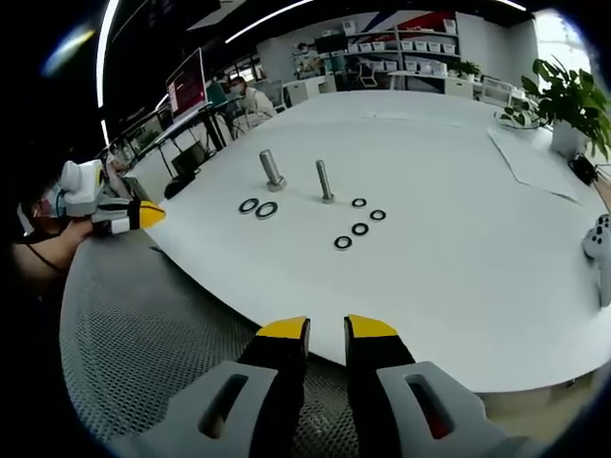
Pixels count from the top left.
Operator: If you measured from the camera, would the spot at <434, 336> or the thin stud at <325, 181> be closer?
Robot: The spot at <434, 336>
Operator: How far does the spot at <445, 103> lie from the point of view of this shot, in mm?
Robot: 581 mm
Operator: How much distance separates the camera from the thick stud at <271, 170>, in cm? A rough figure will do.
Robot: 31 cm
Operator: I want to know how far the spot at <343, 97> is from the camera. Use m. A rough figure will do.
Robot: 0.83 m
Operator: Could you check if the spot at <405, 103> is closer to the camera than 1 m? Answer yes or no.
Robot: Yes
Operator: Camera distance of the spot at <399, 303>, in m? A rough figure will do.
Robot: 0.16 m
